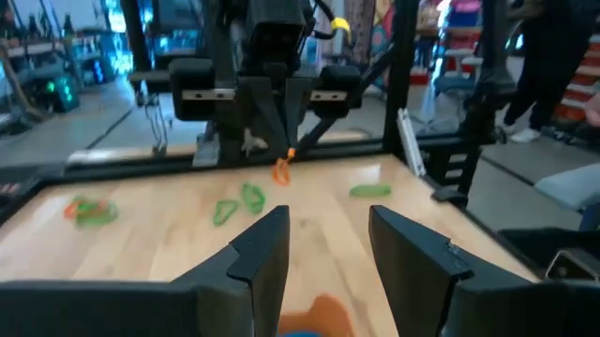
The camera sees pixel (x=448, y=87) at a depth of 324.3 centimeters.
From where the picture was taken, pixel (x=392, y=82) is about 63.5 centimeters away.
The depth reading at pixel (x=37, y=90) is 371.4 centimeters.
